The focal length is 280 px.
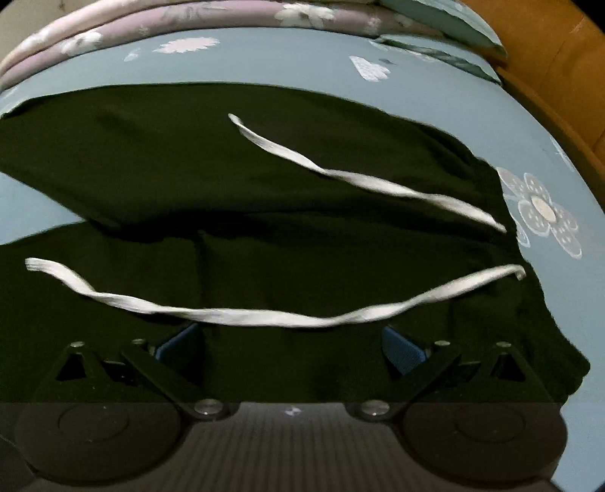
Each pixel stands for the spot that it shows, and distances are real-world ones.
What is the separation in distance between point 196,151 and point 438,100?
1.275 feet

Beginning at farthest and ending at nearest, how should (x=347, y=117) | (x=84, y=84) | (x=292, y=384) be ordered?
(x=84, y=84)
(x=347, y=117)
(x=292, y=384)

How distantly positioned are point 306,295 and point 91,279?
0.14 metres

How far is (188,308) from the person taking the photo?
141mm

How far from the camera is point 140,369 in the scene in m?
0.07

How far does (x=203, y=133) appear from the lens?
0.23m

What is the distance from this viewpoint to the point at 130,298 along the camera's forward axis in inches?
5.38

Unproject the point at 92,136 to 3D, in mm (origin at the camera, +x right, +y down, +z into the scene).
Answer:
(-224, -138, 228)

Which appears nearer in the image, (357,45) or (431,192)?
(431,192)

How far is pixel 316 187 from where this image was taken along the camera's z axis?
18.2cm

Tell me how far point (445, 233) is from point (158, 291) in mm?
187

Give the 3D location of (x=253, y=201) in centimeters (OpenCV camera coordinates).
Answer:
(-2.5, -3.6, 16.6)

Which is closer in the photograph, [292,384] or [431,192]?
[292,384]

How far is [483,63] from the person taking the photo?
1.892 ft

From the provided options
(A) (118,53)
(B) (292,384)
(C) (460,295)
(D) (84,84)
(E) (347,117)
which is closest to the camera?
(B) (292,384)

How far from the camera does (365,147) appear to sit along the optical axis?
0.23 m

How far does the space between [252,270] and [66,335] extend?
124 millimetres

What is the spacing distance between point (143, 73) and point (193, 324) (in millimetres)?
454

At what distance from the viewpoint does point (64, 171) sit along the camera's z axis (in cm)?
19.6

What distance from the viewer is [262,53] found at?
0.40 metres

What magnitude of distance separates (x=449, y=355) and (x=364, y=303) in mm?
73

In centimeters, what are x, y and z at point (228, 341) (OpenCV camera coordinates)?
(-3.4, 4.0, 13.5)

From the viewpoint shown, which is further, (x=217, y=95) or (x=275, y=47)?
(x=275, y=47)
